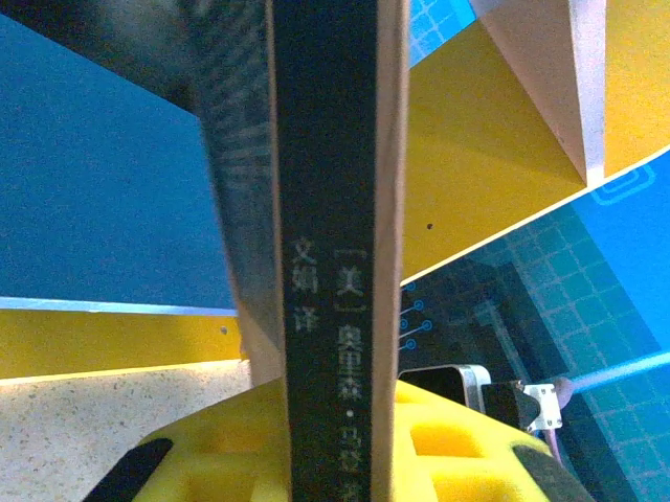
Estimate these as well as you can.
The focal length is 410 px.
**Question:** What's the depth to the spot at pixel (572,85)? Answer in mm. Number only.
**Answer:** 200

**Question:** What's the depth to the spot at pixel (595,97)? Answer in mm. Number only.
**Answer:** 207

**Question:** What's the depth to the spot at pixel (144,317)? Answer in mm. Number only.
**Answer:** 395

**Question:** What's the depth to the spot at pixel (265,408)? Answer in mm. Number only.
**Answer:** 73

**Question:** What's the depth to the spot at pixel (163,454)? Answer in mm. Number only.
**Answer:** 59

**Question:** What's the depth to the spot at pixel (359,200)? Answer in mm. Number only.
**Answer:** 43

